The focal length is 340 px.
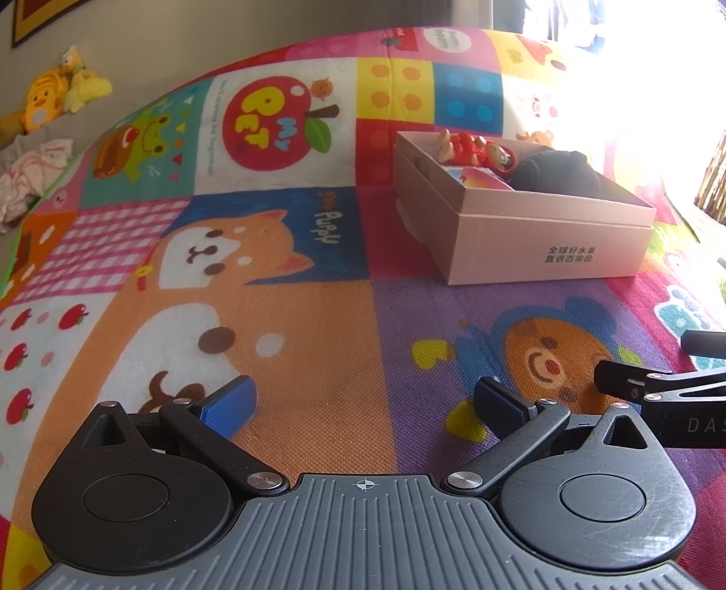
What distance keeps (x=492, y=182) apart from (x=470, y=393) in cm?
18.1

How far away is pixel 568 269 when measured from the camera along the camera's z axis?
224 millimetres

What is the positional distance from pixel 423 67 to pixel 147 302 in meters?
0.417

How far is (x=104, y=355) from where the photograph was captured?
165 mm

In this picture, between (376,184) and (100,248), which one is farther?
(376,184)

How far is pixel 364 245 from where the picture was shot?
0.267 metres

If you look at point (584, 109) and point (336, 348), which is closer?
point (336, 348)

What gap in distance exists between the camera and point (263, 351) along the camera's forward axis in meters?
0.176

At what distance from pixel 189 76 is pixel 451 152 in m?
1.127

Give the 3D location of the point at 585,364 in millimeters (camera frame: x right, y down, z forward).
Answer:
(130, 38, 165)

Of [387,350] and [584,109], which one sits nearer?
[387,350]

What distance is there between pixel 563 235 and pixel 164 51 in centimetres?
136.7

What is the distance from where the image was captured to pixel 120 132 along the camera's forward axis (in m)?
0.354

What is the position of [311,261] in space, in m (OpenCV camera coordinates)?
(-0.038, -0.028, 0.248)

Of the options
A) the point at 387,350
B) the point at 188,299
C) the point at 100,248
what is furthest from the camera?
the point at 100,248

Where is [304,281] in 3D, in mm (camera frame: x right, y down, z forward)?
(-40, -12, 228)

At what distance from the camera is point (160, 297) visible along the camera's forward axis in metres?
0.212

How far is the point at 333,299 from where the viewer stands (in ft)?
0.696

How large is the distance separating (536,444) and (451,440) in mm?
69

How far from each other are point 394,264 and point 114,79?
1.377m

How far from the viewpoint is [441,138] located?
12.61 inches

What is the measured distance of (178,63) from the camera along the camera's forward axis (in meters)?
0.864

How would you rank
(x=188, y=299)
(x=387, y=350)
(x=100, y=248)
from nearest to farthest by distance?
(x=387, y=350) → (x=188, y=299) → (x=100, y=248)
